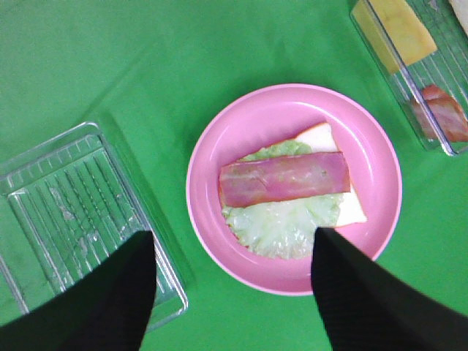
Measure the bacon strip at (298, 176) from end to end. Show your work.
True size ≈ 12.5 cm
Endpoints: (219, 186), (348, 171)
Size in the image = √((348 - 219)² + (186 - 171)²) = 130 px
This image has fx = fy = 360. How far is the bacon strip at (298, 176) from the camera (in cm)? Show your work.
Depth = focal length · true size / size in the image = 360 · 12.5 / 130 = 34.6 cm
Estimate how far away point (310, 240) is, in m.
0.353
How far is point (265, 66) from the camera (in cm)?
38.1
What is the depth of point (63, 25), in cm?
37.7
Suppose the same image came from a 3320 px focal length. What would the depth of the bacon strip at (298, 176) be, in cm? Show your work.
Depth = focal length · true size / size in the image = 3320 · 12.5 / 130 = 319.2 cm
